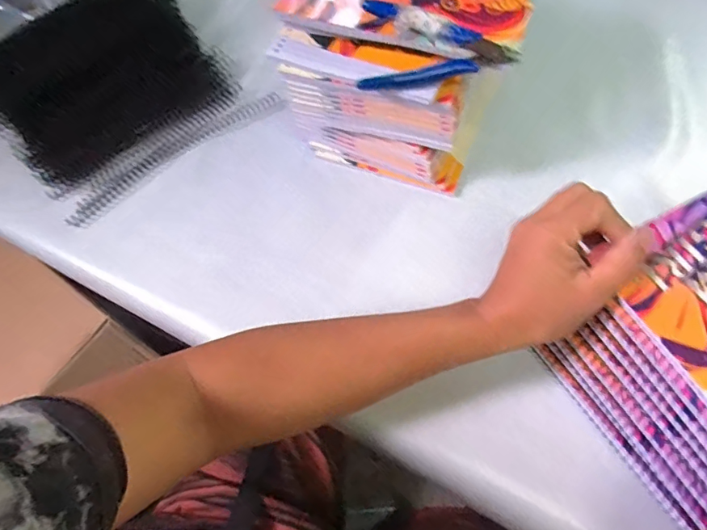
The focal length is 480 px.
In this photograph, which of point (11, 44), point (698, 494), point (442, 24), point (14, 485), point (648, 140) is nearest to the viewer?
point (14, 485)

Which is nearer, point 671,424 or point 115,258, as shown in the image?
point 671,424

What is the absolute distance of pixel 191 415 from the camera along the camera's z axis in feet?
0.93

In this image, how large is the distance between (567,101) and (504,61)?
0.539 ft

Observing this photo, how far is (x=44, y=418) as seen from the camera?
8.96 inches

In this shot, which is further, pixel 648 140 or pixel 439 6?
pixel 648 140

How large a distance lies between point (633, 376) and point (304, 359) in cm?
21.2

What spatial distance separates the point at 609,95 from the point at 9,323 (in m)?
0.79

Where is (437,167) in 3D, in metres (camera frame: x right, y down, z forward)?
(0.079, -0.091, 0.444)

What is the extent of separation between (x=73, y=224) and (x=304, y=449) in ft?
1.06

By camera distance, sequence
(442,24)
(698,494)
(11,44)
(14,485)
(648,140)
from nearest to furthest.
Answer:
(14,485) < (698,494) < (442,24) < (648,140) < (11,44)

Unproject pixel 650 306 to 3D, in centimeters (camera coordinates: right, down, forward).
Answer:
(18.2, 2.5, 28.7)

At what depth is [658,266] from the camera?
298 mm

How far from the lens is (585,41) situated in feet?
1.64

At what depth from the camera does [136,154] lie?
1.663ft

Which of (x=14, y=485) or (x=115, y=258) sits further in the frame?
(x=115, y=258)

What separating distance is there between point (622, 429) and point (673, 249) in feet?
0.41

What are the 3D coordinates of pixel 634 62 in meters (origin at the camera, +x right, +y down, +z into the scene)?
(0.294, -0.212, 0.490)

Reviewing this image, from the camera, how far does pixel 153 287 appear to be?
1.554 feet

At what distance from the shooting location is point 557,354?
1.167ft

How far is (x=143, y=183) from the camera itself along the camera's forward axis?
49.3cm

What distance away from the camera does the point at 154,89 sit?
543 millimetres

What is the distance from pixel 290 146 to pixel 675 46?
0.42 m
